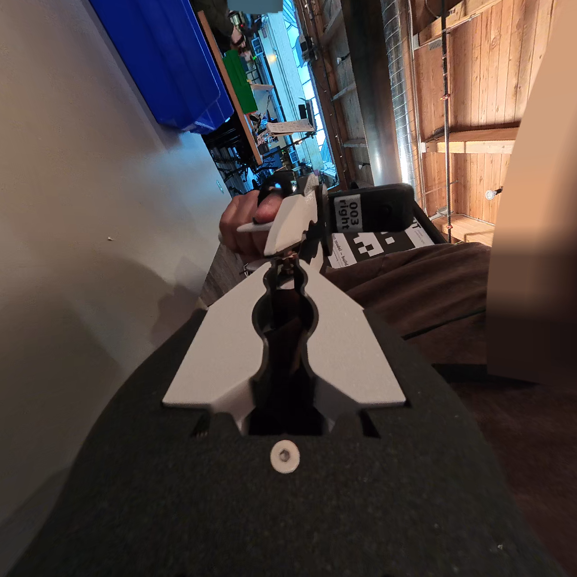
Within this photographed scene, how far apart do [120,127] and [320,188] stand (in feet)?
0.73

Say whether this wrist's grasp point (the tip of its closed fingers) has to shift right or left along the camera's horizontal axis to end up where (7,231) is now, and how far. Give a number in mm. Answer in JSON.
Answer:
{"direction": "left", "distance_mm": 135}

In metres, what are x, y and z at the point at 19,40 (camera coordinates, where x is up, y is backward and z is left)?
(0.173, -0.168, 0.187)

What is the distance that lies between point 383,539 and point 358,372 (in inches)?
1.43

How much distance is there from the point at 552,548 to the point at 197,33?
76.1 centimetres

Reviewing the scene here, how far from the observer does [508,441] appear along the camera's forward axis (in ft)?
0.64

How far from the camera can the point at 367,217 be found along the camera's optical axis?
0.821 feet

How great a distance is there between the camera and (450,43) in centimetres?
302.6

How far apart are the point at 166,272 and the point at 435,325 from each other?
30.8cm

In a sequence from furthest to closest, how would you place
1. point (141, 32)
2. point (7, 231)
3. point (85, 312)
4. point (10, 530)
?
1. point (141, 32)
2. point (85, 312)
3. point (7, 231)
4. point (10, 530)

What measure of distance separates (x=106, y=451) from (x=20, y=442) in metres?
0.08

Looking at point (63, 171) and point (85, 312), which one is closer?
point (85, 312)

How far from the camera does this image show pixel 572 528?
149 millimetres

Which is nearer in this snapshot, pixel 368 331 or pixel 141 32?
pixel 368 331

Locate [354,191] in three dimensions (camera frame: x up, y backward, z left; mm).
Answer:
(99, -249, -68)

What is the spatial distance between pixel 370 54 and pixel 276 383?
4.64 metres

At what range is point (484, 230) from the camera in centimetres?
339.8

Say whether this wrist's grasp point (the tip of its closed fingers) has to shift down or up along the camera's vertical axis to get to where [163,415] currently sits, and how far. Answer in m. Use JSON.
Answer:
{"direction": "down", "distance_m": 0.046}

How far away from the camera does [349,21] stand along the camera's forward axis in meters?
3.25

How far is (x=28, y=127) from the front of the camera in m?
0.15

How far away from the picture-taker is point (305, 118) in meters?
2.43

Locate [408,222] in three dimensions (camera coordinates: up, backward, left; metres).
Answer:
(0.063, -0.231, -0.115)

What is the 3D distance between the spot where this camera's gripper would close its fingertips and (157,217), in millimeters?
185

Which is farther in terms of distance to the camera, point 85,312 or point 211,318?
point 85,312

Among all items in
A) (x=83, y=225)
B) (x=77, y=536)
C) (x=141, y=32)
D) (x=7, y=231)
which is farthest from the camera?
(x=141, y=32)

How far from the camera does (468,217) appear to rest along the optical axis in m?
3.75

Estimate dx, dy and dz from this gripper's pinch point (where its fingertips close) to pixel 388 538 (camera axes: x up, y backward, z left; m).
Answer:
(-0.056, 0.113, -0.016)
